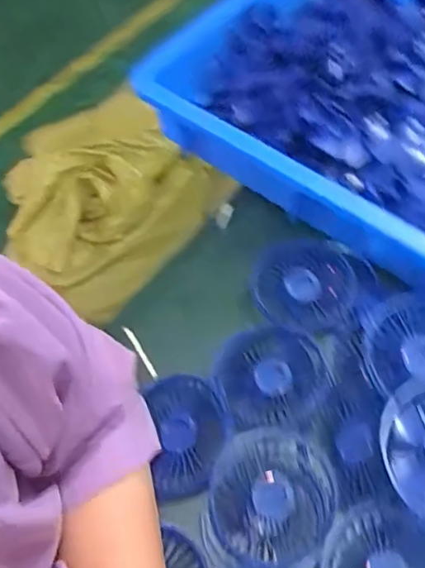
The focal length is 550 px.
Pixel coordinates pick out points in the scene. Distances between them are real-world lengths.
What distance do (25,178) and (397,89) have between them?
0.828 m

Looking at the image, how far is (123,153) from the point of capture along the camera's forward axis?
44.26 inches

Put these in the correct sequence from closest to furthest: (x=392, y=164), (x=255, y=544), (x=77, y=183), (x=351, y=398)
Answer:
(x=255, y=544)
(x=351, y=398)
(x=392, y=164)
(x=77, y=183)

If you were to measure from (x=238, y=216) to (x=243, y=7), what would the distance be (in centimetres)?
24.0

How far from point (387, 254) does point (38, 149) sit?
911 mm

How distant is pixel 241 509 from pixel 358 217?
259 millimetres

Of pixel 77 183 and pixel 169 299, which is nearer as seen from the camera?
pixel 169 299

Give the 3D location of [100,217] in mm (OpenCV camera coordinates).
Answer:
(-235, -140, 1166)

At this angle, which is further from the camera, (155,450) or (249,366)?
(249,366)

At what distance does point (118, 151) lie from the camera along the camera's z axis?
1123 mm

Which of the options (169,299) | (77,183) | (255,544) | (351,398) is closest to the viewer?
(255,544)

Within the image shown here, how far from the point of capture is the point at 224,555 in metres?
0.361

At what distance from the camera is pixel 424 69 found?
0.563 meters

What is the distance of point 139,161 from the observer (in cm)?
113.1

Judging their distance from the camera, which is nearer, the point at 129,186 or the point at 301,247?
the point at 301,247

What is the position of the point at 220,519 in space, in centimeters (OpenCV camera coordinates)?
(0.6, 16.2, 37.5)

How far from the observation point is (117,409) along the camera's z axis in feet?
1.137

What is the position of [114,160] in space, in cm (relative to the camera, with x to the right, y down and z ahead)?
(-19.8, -24.9, 112.6)

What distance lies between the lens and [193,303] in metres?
0.554

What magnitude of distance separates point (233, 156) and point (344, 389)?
23.7cm

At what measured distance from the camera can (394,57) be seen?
1.849ft

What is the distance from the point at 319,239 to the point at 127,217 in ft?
2.408

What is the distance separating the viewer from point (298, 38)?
639mm
